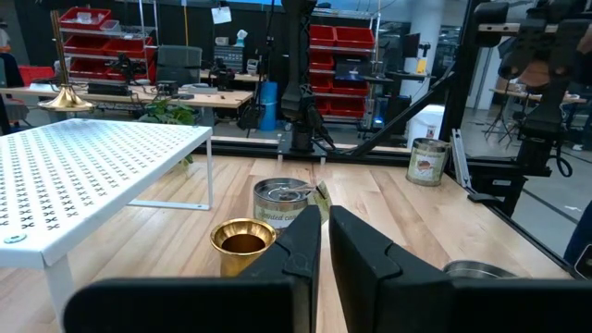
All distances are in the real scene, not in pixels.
Give an estimate of the distance between pixel [307, 23] and pixel [259, 201].
About 1.5 ft.
What's the camera's distance to pixel [259, 201]?
About 1.2 ft.
What is the distance between the camera and pixel [307, 23]?
About 2.1 ft.
Report the depth value at pixel [229, 151].
About 2.5 ft.
I need the depth offset of pixel [250, 20] relative to pixel [6, 104], please.
About 6.8 ft.
Using depth, how far is pixel [229, 151] from pixel [250, 20]?
About 14.2 ft.
